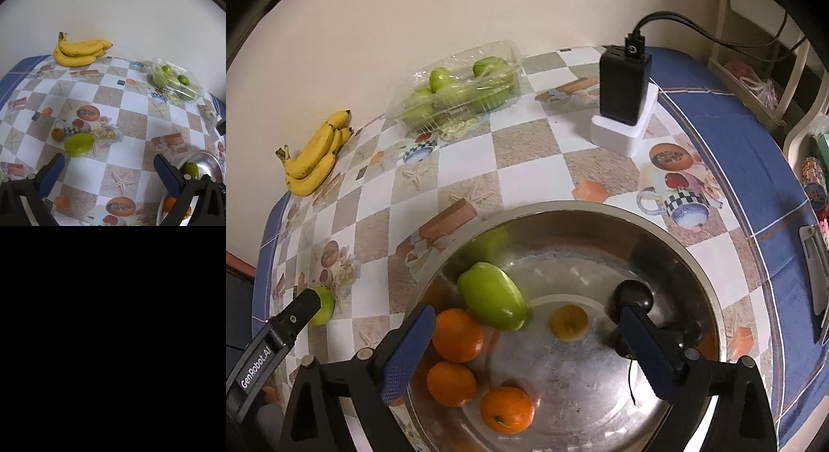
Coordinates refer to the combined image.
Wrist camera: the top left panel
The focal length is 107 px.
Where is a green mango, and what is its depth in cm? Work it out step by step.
Pixel: (79, 144)
Endpoints: (75, 134), (84, 155)
Apparent size = √((84 − 75)² + (155 − 134)²) = 23 px
True size ≈ 3.8 cm
Depth = focal length × true size ÷ apparent size = 107 × 3.8 ÷ 23 = 17.7 cm
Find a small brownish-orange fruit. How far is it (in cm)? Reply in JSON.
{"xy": [57, 134], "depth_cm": 18.3}
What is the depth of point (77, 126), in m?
0.215
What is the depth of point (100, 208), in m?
0.140
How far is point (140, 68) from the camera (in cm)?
34.2
